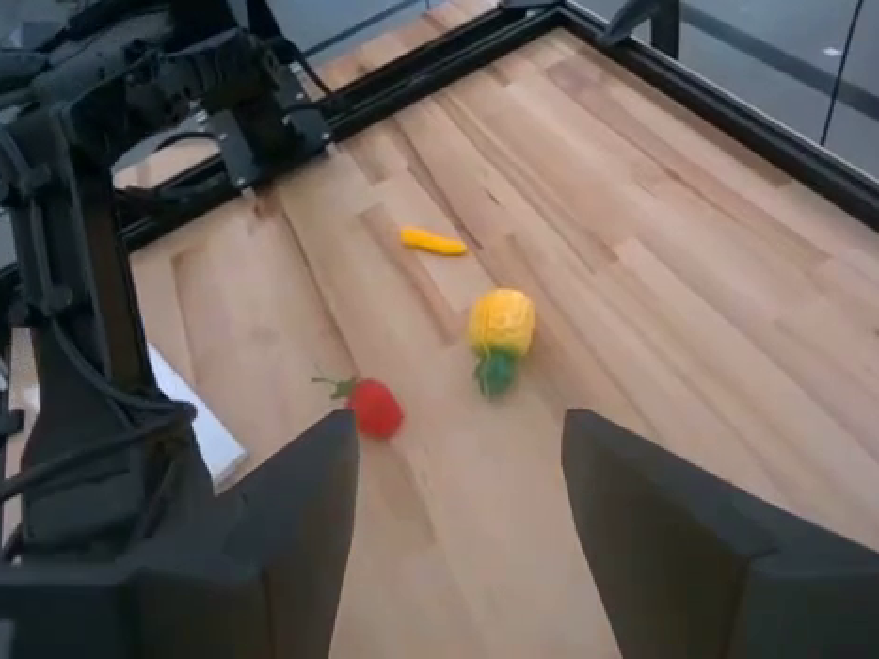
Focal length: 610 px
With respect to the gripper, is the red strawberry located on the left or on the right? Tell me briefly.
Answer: Left!
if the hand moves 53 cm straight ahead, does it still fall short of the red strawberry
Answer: nope
